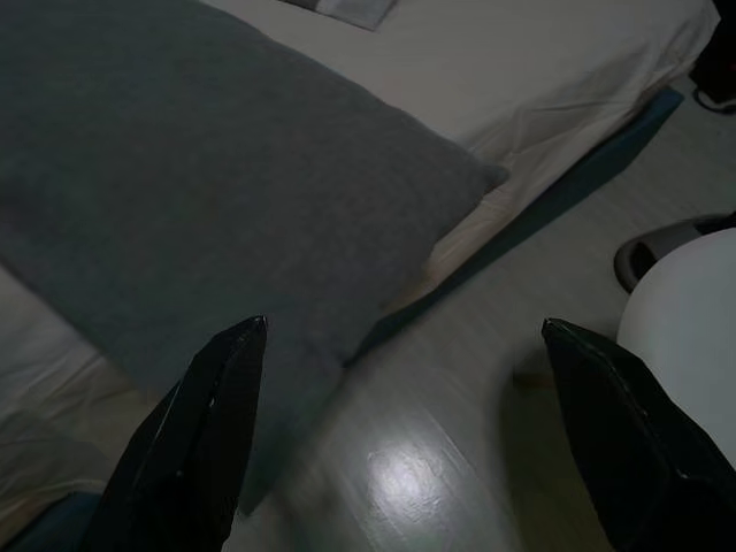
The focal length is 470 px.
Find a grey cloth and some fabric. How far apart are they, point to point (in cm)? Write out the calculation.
Grey cloth: at (200, 181), depth ≈ 28.9 cm
Fabric: at (530, 81), depth ≈ 55.1 cm
Offset in the image plane ≈ 34.1 cm
Depth offset = 55.1 − 28.9 = 26.2 cm
Straight-line distance = √(offset in the image plane² + depth offset²) = √(34.1² + 26.2²) = 43.0 cm
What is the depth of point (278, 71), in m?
0.335
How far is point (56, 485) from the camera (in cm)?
43.3
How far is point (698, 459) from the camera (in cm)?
6.8
